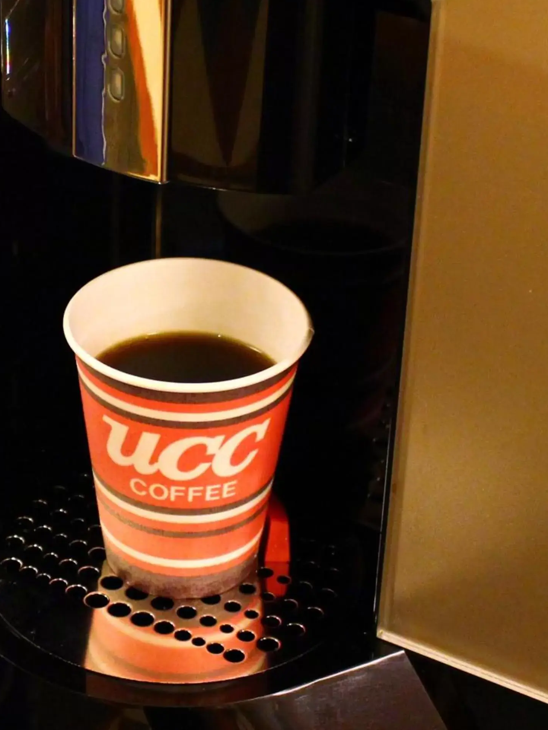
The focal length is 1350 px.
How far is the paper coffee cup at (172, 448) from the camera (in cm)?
50.0
